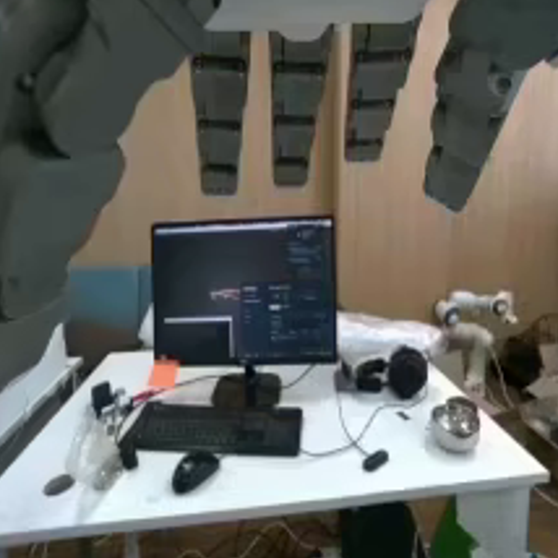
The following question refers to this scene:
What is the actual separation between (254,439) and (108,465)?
0.324 meters

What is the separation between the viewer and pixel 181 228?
1.061 meters

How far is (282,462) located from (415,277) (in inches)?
89.31

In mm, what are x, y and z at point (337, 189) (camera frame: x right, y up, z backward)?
(440, 509, -2679)

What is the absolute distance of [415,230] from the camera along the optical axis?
274.6cm

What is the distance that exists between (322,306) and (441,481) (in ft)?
1.480

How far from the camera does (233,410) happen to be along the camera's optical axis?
0.980 metres

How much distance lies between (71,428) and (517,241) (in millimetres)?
3225

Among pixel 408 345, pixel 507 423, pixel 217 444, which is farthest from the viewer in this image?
pixel 507 423

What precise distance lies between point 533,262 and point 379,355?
2544 millimetres

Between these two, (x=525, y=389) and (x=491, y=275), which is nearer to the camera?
(x=525, y=389)

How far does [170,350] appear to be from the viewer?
3.492 ft

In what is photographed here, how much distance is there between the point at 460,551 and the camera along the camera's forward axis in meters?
1.169

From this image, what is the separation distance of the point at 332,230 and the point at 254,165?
1808 mm

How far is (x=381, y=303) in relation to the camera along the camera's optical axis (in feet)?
9.146

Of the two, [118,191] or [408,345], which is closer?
[408,345]

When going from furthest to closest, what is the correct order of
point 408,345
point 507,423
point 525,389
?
point 525,389 > point 507,423 > point 408,345

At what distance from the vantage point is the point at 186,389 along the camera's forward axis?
1.122m

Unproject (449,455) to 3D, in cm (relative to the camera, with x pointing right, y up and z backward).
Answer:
(39.5, -30.7, -81.5)

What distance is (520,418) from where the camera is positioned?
1985 mm

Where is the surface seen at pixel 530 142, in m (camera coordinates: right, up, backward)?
(2.020, 0.829, -2.824)

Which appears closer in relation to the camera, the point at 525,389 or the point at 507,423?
the point at 507,423

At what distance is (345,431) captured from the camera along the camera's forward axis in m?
0.905
